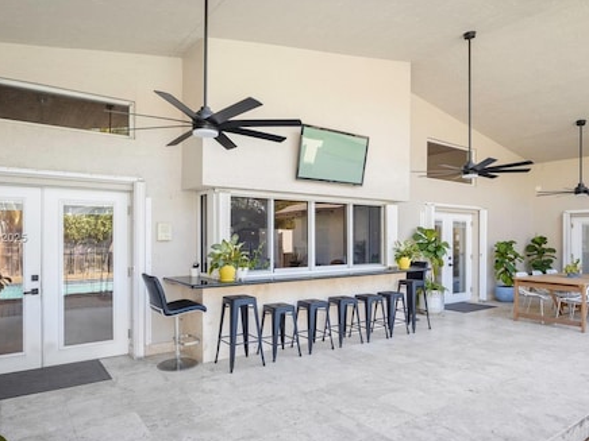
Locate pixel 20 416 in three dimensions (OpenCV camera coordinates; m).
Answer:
(-2.15, 1.54, 3.29)

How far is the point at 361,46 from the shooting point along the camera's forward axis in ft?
18.8

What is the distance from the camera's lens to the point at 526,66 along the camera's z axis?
644cm

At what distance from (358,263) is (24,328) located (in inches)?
170

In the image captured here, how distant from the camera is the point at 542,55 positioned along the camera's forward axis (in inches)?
241

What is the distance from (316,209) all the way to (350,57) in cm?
214

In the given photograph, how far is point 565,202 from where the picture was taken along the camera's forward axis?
33.2 ft

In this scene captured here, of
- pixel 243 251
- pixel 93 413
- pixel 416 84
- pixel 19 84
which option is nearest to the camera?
pixel 93 413

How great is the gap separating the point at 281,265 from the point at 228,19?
294 centimetres

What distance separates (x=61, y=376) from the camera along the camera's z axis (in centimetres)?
421

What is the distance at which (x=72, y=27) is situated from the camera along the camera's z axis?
4.16m

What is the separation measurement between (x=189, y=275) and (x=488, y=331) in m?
4.36

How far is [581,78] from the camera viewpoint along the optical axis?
21.7 feet

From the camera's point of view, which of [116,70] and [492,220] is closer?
[116,70]

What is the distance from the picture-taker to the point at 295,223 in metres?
5.82

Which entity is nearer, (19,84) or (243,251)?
(19,84)

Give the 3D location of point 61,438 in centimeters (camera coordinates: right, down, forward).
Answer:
(-164, 154, 293)

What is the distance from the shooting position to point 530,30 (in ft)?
18.3

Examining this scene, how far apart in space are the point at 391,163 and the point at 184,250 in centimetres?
327

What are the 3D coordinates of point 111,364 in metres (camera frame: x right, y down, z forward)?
(-2.00, 1.58, 4.62)

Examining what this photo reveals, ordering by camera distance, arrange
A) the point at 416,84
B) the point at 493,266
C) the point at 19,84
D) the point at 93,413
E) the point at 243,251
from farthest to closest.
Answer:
the point at 493,266 > the point at 416,84 > the point at 243,251 > the point at 19,84 > the point at 93,413

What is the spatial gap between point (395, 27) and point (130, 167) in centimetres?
355

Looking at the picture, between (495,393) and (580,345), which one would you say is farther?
(580,345)
